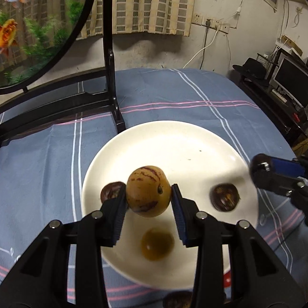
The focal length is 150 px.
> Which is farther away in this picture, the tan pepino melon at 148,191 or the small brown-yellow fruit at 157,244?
small brown-yellow fruit
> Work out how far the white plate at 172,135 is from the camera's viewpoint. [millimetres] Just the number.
253
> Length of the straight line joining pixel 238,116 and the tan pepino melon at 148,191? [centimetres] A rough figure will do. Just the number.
33
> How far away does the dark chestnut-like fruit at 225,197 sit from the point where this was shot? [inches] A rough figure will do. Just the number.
7
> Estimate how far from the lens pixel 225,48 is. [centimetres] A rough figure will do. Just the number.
80
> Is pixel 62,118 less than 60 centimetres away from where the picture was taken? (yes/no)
yes
